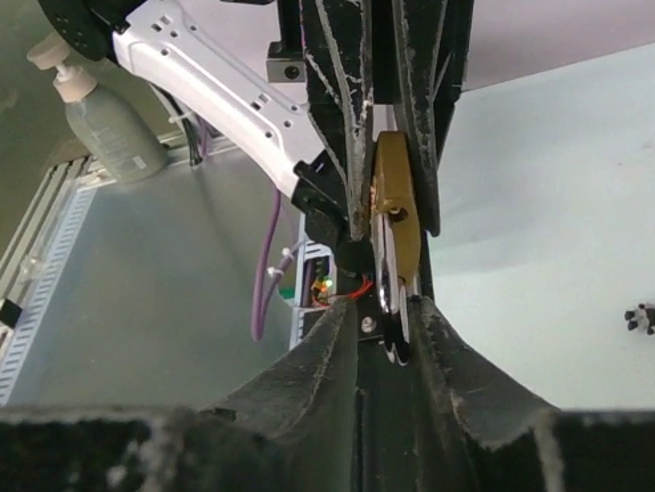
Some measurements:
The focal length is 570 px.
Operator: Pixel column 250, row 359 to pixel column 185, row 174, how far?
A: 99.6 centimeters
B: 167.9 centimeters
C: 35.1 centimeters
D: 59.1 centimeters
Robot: C
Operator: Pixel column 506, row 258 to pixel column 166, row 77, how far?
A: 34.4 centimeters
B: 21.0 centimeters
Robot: A
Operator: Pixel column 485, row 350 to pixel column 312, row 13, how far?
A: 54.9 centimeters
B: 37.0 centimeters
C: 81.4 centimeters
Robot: B
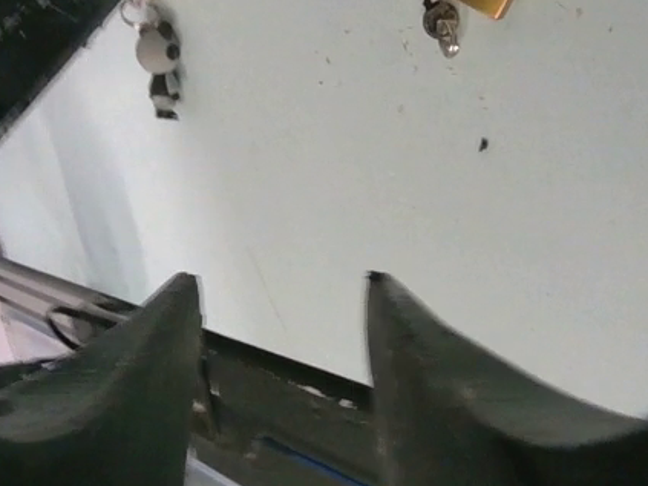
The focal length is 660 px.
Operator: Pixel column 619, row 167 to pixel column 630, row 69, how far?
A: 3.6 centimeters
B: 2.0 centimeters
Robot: A
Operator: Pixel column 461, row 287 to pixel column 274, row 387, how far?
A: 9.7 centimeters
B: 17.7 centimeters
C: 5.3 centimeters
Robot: B
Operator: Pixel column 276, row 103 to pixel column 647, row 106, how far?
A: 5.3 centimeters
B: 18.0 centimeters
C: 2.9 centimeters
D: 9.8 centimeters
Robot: B
